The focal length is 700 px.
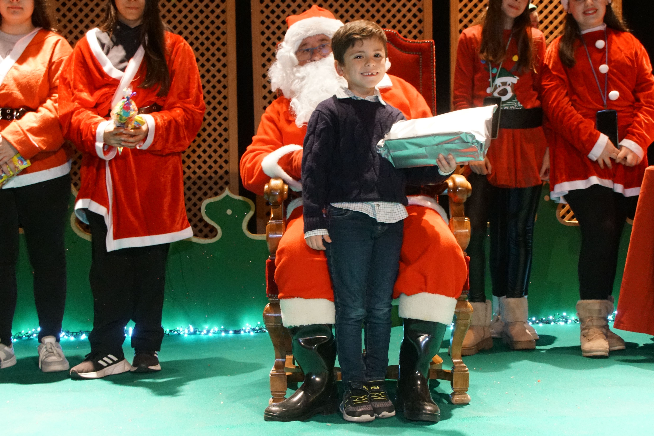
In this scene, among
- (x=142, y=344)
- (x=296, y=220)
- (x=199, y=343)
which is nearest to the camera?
(x=296, y=220)

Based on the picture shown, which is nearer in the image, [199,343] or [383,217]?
[383,217]

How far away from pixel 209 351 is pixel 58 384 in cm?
81

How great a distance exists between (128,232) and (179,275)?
109 centimetres

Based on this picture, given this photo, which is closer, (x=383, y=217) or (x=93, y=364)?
(x=383, y=217)

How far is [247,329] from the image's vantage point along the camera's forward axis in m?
4.09

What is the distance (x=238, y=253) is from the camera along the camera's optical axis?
4114 mm

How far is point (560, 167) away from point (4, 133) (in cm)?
251

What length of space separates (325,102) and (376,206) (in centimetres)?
41

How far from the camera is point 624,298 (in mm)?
3038

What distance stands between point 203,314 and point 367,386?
6.33 feet

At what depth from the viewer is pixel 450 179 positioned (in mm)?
2536

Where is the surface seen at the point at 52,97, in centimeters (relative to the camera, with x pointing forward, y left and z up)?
(318, 123, 54)

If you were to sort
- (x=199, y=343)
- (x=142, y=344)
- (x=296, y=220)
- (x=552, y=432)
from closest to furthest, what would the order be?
(x=552, y=432)
(x=296, y=220)
(x=142, y=344)
(x=199, y=343)

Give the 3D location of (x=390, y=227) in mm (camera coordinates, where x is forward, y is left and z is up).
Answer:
(2383, -219, -34)

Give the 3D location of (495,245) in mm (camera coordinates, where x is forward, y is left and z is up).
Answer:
(3526, -861, -141)

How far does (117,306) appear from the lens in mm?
3090

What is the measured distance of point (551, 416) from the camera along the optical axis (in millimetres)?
2297

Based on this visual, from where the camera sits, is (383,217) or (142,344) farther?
(142,344)

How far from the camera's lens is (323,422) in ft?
7.61

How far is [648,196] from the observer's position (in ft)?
9.83

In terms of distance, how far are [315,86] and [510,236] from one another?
130cm

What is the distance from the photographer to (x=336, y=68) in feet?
8.13
